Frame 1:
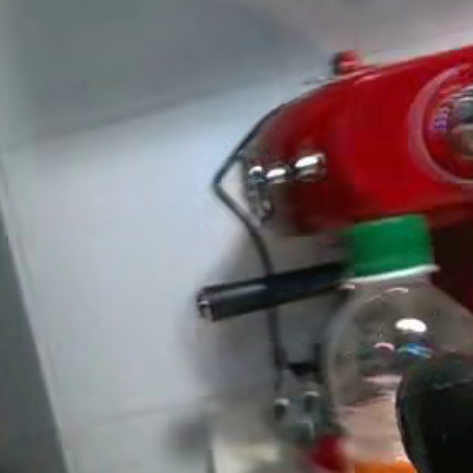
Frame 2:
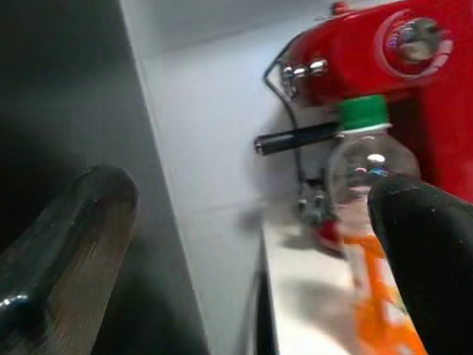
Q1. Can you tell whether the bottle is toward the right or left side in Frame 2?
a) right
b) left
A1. a) right

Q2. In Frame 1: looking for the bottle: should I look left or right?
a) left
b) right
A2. b) right

